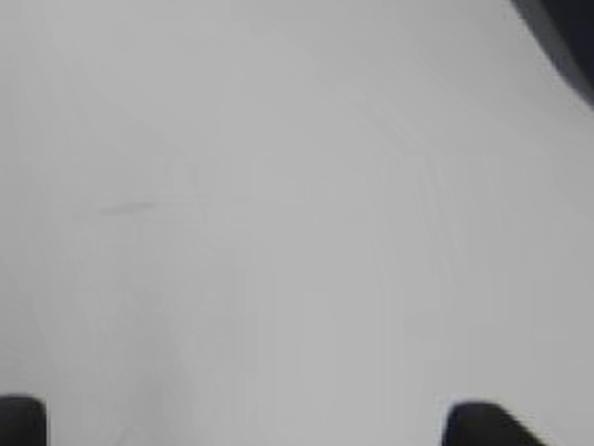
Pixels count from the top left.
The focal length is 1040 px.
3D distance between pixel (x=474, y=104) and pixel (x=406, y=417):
144 mm
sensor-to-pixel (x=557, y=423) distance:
369 mm
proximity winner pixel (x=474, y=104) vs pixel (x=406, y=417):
pixel (x=406, y=417)
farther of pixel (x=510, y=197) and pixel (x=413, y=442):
pixel (x=510, y=197)
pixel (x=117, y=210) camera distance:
408 mm
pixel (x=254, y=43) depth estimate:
456 mm
